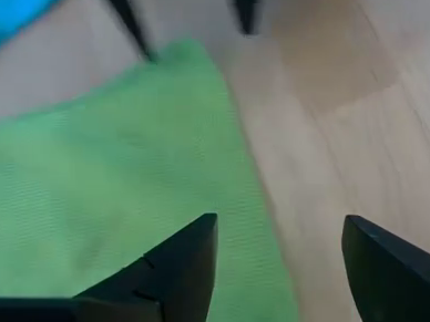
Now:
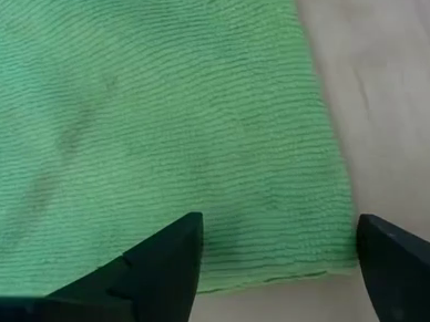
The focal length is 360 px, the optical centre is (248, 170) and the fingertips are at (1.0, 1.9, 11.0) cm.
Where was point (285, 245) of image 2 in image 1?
out of view
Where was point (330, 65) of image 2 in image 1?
[278, 206]
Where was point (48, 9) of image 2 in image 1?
[68, 158]
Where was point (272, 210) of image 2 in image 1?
[239, 319]
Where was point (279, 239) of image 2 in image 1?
out of view
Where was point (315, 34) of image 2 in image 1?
[266, 183]
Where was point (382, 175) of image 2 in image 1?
[315, 292]
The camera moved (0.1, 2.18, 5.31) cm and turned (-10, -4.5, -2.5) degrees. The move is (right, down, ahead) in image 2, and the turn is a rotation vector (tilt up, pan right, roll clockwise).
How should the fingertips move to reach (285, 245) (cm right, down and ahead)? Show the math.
In image 1: out of view, so can't triangulate
Depth ≈ 11.4 cm
Right of the camera = (x - centre x) × depth / focal length = (285 - 248) × 11.4 / 360 = 1.2 cm
Down from the camera = (y - centre y) × depth / focal length = (245 - 170) × 11.4 / 360 = 2.4 cm
From the fingertips = (right, down, depth) - fingertips = (1.2, 2.4, 11.4) - (1.0, 1.9, 11.0) = (0.2, 0.5, 0.4) cm
If I closed now, would that point be between the fingertips? yes
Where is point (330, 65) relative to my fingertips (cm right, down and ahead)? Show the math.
In image 1: (278, 206)
Lens distortion: small
With the camera's turn undone = (278, 206) rotated by (10, 4.5, 2.5) degrees = (306, 145)
Parallax in y = 145 - 65 = 80 px
Pixels from centre = 145 - 170 = -25 px
Depth = (focal length × move down - pixels from centre × move ahead) / parallax = (360 × 2.18 - (-25) × 5.31) / 80 = (784.8 - (-132.75)) / 80 = 917.55 / 80 = 11.5 cm
Right of the camera = (x - centre x) × depth / focal length = (330 - 248) × 11.5 / 360 = 2.6 cm
Down from the camera = (y - centre y) × depth / focal length = (65 - 170) × 11.5 / 360 = -3.4 cm
From the fingertips = (right, down, depth) - fingertips = (2.6, -3.4, 11.5) - (1.0, 1.9, 11.0) = (1.6, -5.3, 0.5) cm
If I closed now, would that point be between the fingertips? no
